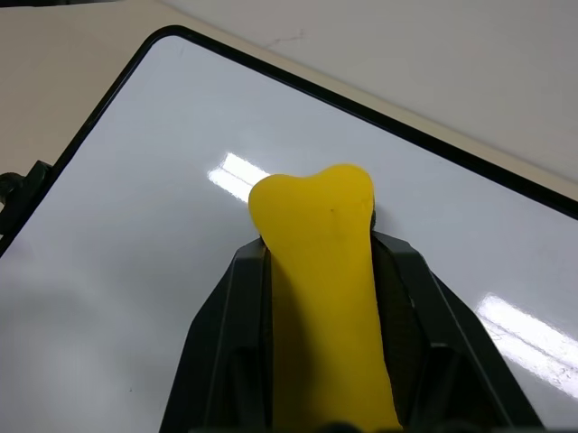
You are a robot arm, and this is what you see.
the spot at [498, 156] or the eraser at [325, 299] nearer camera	the eraser at [325, 299]
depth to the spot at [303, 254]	0.089m
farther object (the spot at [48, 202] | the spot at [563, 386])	the spot at [48, 202]
